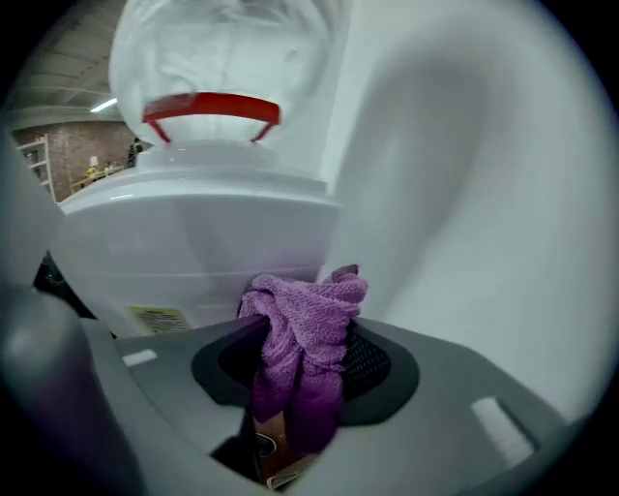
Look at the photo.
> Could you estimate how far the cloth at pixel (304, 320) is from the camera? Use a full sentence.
The range from the camera to the cloth at pixel (304, 320) is 7.2 centimeters.
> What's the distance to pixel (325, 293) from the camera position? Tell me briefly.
The camera's distance to pixel (325, 293) comes out to 7.8 centimeters.
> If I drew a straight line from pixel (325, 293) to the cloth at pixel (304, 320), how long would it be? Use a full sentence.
In the real scene, pixel (325, 293) and the cloth at pixel (304, 320) are separated by 1.9 centimeters, point to point.
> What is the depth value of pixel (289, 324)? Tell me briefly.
The camera's distance to pixel (289, 324) comes out to 7.5 centimeters.
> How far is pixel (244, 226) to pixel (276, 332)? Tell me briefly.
distance from pixel (244, 226) to pixel (276, 332) is roughly 6.1 centimeters
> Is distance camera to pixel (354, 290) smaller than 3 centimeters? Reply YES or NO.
NO
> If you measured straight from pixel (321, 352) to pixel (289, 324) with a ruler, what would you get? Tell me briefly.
The distance of pixel (321, 352) from pixel (289, 324) is about 2.3 centimeters.
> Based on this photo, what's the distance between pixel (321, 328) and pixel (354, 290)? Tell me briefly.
Between pixel (321, 328) and pixel (354, 290), the distance is 2.8 centimeters.
